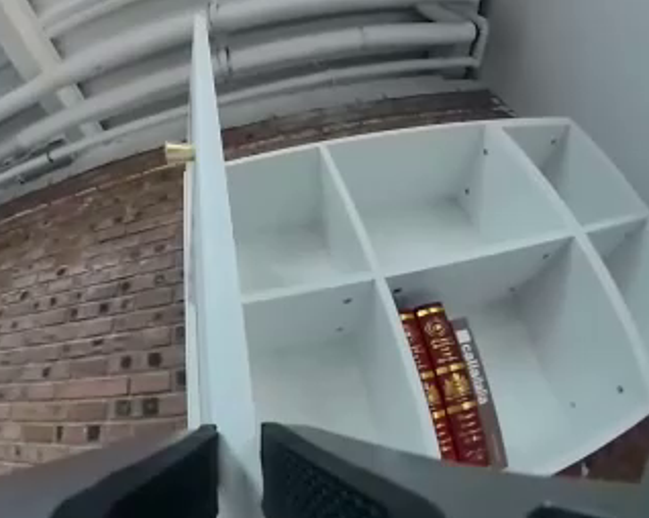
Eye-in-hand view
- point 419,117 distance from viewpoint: 1208 millimeters
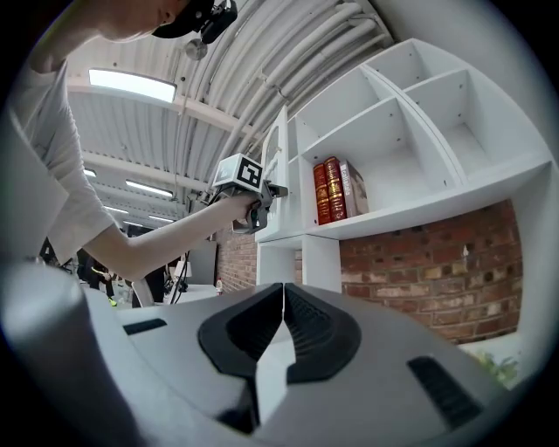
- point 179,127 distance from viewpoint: 1308 millimeters
